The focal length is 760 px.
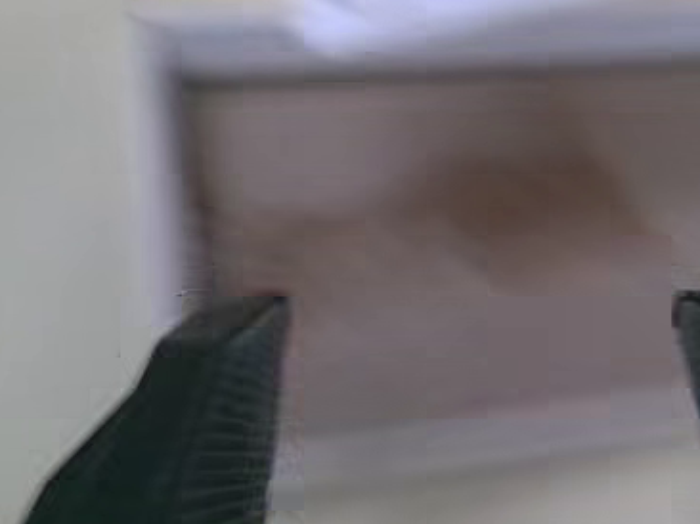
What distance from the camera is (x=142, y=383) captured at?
0.236ft

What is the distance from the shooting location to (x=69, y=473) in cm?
6.6

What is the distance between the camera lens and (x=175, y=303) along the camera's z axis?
0.499ft

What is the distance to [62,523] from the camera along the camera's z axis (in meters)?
0.063

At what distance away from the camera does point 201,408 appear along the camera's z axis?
69 mm

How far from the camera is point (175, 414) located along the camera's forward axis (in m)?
0.068

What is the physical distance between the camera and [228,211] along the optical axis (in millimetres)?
163
